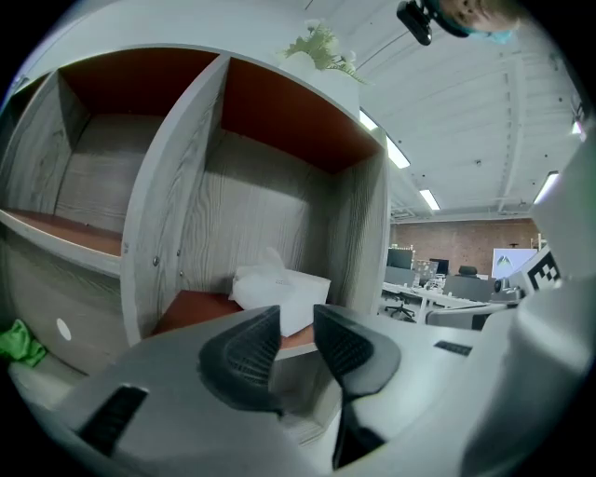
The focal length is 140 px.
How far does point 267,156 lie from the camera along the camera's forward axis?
8.70 inches

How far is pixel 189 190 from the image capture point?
5.47 inches

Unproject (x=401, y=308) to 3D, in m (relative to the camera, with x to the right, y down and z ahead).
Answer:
(2.119, 1.430, 2.334)

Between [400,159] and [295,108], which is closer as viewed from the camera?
[295,108]

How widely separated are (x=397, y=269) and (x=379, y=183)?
2135 mm

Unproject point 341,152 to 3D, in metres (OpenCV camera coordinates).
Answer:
(0.073, -0.149, 0.211)

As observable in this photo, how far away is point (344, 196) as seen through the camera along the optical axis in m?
0.253

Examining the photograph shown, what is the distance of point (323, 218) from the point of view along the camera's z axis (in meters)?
0.279

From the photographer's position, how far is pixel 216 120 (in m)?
0.141

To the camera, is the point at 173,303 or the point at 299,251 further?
the point at 299,251

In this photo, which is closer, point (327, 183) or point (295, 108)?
point (295, 108)

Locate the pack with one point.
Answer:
(280, 294)

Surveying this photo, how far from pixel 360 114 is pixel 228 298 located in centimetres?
168.0

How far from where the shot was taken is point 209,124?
126 mm

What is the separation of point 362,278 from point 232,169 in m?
0.260

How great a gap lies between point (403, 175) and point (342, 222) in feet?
9.269

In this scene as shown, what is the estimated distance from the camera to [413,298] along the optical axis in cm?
260.1

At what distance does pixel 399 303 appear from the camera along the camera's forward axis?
2777 millimetres
